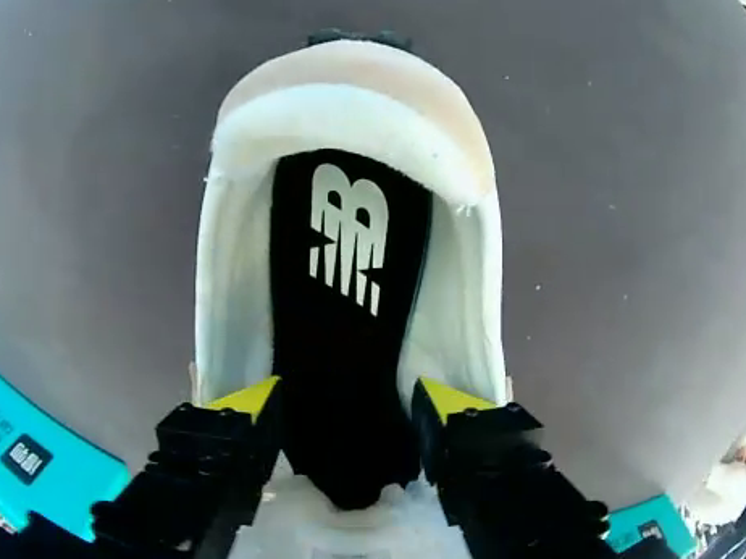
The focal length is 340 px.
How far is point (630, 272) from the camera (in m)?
0.166
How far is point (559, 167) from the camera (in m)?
0.154
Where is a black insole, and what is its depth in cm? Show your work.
Pixel: (346, 323)
Edges: (273, 325), (404, 333)
Size in the image = √((404 − 273)² + (333 − 325)²) = 131 px
Actual size ≈ 5.4 cm
Depth = focal length × actual size ÷ size in the image = 340 × 5.4 ÷ 131 = 14.0 cm
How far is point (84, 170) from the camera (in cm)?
16.8
